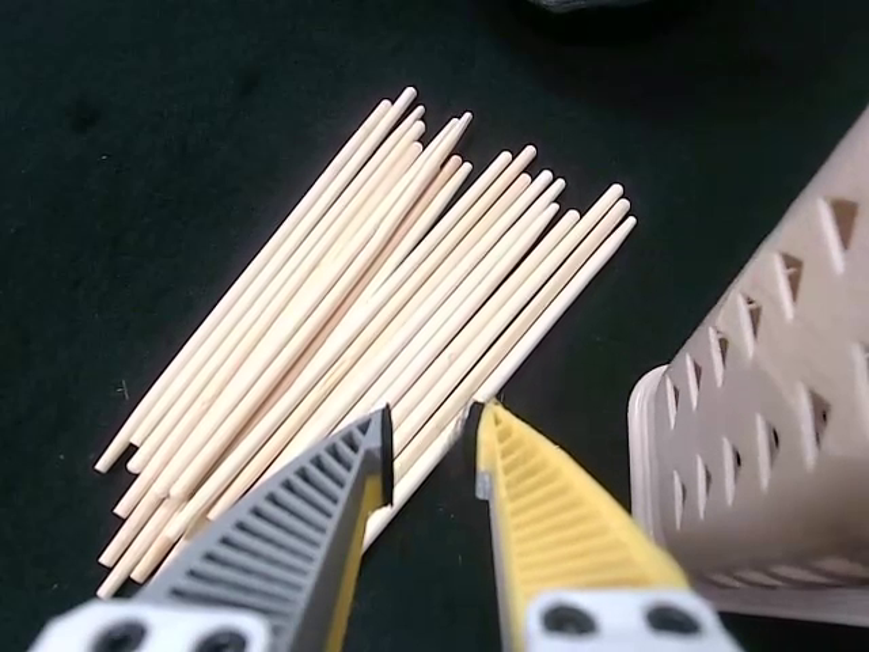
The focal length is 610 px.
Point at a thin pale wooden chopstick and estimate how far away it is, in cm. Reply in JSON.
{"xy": [122, 440], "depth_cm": 20.5}
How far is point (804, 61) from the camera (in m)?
0.30
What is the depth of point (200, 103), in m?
0.30
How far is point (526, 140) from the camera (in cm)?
27.9
